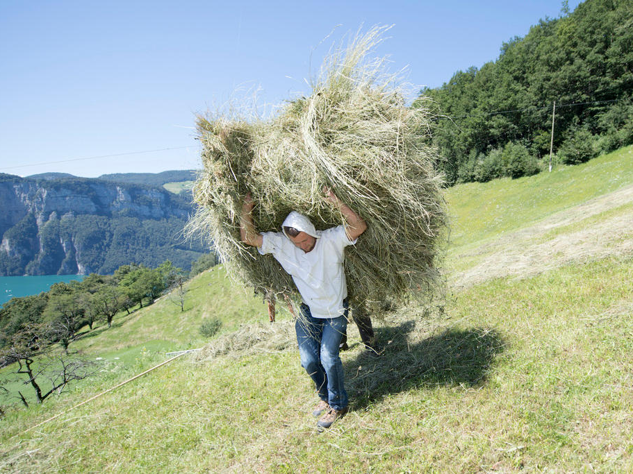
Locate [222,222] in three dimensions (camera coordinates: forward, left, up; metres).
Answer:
(3.58, 0.97, 0.15)

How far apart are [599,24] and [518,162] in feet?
87.2

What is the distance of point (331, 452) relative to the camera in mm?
3025

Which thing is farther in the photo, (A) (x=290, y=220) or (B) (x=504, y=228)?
(B) (x=504, y=228)

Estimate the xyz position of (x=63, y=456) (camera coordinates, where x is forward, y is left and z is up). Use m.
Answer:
(4.04, 2.91, -2.53)

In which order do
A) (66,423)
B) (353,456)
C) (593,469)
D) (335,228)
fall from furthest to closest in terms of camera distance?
(66,423)
(335,228)
(353,456)
(593,469)

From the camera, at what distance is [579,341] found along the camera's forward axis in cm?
361

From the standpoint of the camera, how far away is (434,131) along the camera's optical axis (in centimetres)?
421

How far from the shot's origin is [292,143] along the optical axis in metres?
3.43

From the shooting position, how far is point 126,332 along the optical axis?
52938 mm

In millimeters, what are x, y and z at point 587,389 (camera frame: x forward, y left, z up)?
(2875, -2303, -1296)

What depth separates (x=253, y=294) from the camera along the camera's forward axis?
4.39 meters

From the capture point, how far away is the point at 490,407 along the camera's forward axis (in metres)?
3.02

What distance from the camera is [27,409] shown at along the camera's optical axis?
667 cm

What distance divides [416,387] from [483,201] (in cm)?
3194

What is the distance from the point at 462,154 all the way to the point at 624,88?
63.7ft

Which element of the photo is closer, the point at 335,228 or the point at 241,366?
the point at 335,228

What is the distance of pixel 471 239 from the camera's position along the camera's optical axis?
839 inches

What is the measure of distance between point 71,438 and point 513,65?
65233 mm

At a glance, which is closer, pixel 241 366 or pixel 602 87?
pixel 241 366

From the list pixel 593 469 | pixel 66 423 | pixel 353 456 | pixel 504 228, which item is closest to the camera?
pixel 593 469

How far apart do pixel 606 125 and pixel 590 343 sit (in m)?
44.5

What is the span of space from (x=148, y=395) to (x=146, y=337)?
50.8 m
